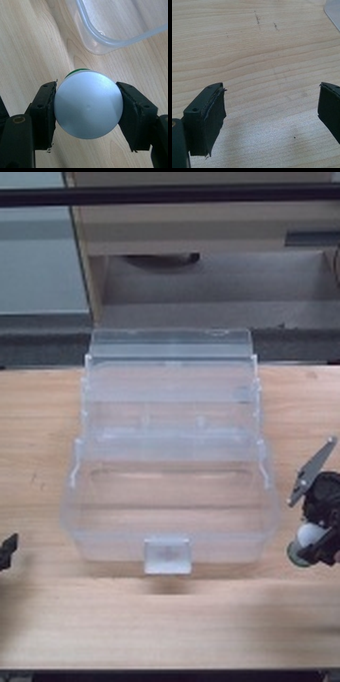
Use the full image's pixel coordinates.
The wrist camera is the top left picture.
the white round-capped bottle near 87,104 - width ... 3.9 centimeters
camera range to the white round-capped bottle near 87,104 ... 8.4 centimeters
